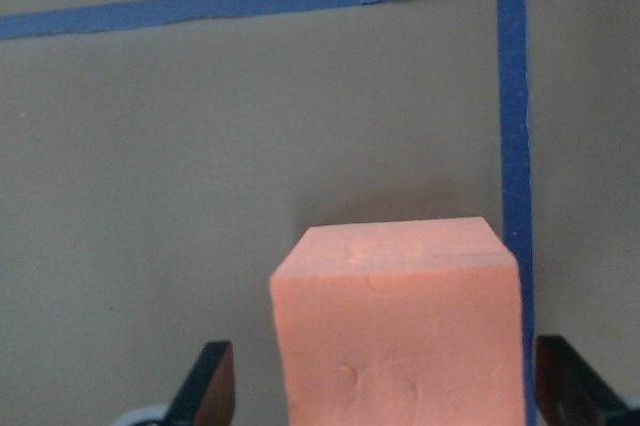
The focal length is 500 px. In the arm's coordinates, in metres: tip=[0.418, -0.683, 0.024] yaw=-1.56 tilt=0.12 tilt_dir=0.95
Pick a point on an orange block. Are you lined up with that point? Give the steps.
Orange block: at (397, 314)
Spot straight below the gripper: (381, 350)
Gap right in the picture ≈ 0.005 m
Gap up in the picture ≈ 0.024 m
Picture right, in the arm's axes = (cos(yaw), sin(yaw)) = (cos(-1.56), sin(-1.56)) = (0.011, -1.000)
Picture up, in the arm's axes = (-sin(yaw), cos(yaw)) = (1.000, 0.011)
Move = gap right × picture right + gap up × picture up = 0.005 × (0.011, -1.000) + 0.024 × (1.000, 0.011) = (0.024, -0.005) m
Goal = tip + move = (0.418, -0.683) + (0.024, -0.005) = (0.442, -0.688) m
Length of the move = √(0.024² + (-0.005)²) = 0.025 m
Lined up (within 0.02 m)? 0.025 ≥ 0.02, so no
